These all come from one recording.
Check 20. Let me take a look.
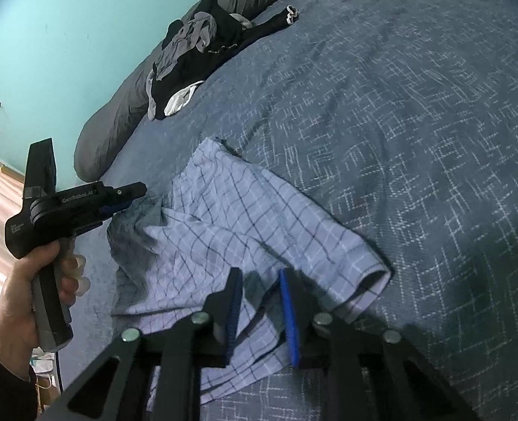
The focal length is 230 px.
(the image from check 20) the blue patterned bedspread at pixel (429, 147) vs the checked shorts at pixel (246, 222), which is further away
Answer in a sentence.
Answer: Given the blue patterned bedspread at pixel (429, 147) and the checked shorts at pixel (246, 222), the farther one from the lens is the checked shorts.
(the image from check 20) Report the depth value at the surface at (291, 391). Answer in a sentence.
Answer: The distance between the lens and the surface at (291, 391) is 9.2 cm.
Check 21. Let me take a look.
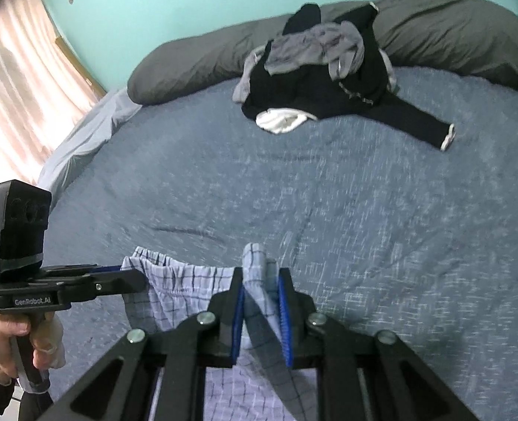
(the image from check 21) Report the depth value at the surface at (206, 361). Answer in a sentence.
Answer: Along the camera's viewing axis, the surface at (206, 361) is 6.3 cm out.
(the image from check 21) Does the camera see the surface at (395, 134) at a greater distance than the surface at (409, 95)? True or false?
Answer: false
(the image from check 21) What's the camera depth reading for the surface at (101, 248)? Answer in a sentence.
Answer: Relative to the camera, the surface at (101, 248) sits at a depth of 43.2 cm.
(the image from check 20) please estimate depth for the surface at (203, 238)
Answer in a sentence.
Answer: The distance between the camera and the surface at (203, 238) comes out to 16.3 cm.
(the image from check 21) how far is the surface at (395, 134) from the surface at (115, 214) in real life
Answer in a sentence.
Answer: The estimated distance from the surface at (395, 134) to the surface at (115, 214) is 63.3 cm.
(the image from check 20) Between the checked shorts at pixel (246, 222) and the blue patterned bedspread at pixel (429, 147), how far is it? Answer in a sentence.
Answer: distance from the blue patterned bedspread at pixel (429, 147) to the checked shorts at pixel (246, 222) is roughly 12.6 cm
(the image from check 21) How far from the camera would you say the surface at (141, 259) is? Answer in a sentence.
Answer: The distance between the camera and the surface at (141, 259) comes out to 16.3 cm.
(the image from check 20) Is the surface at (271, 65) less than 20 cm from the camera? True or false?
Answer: false
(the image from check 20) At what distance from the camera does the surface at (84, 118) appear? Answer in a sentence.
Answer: The distance between the lens and the surface at (84, 118) is 105.0 cm.
